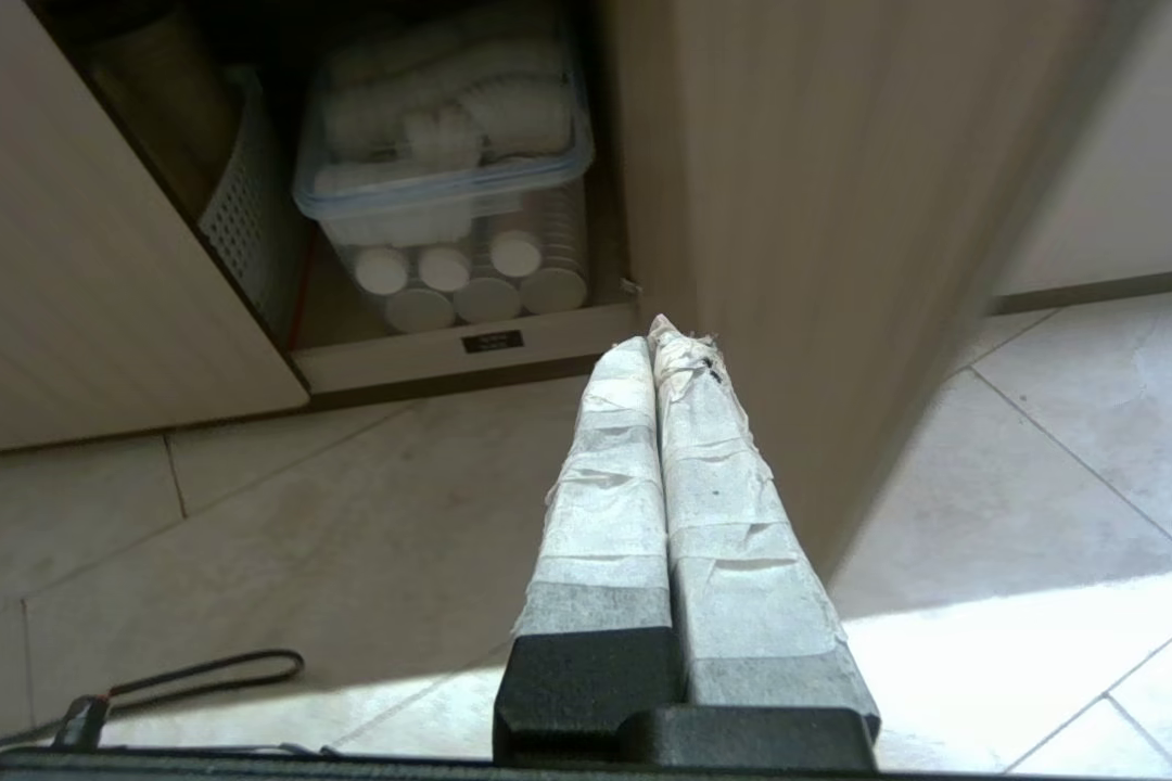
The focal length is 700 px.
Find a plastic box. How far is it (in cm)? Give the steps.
Position in the image: (445, 148)
Edge pixels: (294, 195), (591, 147)
Size in the image = sqrt((591 - 294)^2 + (195 - 147)^2) = 301 px
Real size: about 29.7 cm
Distance = focal length * real size / size in the image = 700 * 29.7 / 301 = 69.1 cm
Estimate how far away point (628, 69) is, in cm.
54.8
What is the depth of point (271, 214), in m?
0.86
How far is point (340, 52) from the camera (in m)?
0.84
